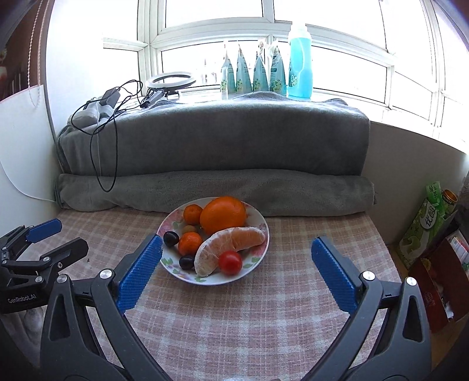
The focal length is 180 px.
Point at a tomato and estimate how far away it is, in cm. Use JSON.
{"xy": [230, 262], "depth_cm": 20.7}
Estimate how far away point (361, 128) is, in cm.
27.2
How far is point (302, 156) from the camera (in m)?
0.321
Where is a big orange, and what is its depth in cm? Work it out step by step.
Position in the image: (223, 215)
Edge pixels: (199, 220), (245, 207)
Size in the image = √((245 - 199)² + (220 - 207)²) = 48 px
Actual size ≈ 7.5 cm
Distance = focal length · actual size / size in the image = 180 · 7.5 / 48 = 28.1 cm
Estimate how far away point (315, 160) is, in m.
0.323
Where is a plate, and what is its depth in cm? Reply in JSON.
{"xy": [258, 218], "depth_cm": 29.3}
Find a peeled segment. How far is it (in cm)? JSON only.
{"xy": [232, 242], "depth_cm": 23.8}
